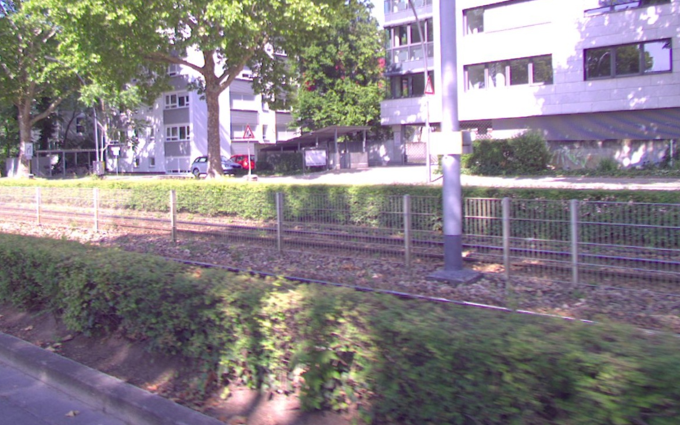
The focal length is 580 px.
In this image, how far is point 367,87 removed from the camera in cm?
5457

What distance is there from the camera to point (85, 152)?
62541 millimetres

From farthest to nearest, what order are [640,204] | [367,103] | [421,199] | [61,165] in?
[61,165] > [367,103] > [421,199] > [640,204]

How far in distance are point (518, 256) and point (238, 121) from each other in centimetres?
4815

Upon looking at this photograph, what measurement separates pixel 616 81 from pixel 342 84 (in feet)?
90.8

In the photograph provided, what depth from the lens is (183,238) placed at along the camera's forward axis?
10.6m

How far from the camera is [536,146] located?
80.7ft

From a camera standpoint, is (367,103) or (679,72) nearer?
(679,72)

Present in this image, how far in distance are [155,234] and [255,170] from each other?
25406 millimetres

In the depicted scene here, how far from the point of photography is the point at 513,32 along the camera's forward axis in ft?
108

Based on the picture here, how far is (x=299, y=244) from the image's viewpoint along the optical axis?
9.53m

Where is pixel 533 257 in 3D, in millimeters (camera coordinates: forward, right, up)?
(7995, 2562, -567)

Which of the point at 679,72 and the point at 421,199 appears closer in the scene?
the point at 421,199

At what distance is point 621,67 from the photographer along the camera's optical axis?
34.6 metres

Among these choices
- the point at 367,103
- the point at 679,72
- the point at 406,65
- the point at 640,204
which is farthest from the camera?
the point at 367,103

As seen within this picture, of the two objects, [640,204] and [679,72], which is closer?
[640,204]

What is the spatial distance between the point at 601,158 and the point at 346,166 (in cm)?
1417

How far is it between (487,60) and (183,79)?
27.5m

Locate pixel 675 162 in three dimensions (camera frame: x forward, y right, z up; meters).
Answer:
(23.30, 12.89, 1.93)

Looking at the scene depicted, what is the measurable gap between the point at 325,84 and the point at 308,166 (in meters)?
22.6

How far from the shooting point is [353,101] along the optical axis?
2203 inches

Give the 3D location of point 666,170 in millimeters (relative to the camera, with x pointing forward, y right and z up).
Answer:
(21975, 11849, 1535)

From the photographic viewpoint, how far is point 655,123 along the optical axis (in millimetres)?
29655
